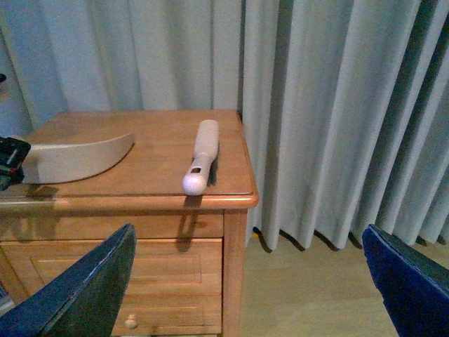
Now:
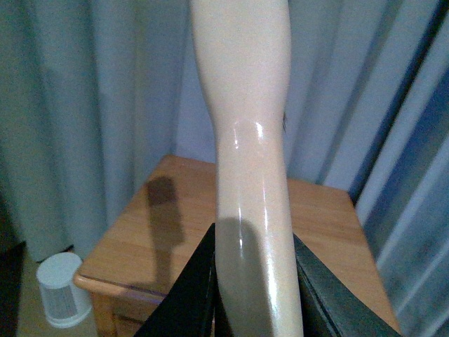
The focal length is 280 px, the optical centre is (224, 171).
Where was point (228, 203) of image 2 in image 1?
moved
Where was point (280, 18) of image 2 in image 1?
moved
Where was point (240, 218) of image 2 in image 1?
moved
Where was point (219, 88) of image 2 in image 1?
moved
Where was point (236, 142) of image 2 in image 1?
moved
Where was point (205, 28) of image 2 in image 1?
moved
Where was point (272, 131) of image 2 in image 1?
moved
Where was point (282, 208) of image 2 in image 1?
moved
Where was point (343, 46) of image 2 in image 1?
out of view
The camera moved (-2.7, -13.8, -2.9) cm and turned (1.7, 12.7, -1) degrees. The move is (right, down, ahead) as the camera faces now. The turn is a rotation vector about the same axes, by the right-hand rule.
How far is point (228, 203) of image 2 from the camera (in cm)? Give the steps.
Same point in image 1: it moved, so can't triangulate
Depth ≈ 8.0 cm
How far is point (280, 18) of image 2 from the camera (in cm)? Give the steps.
Same point in image 1: it moved, so can't triangulate
Depth ≈ 9.9 cm
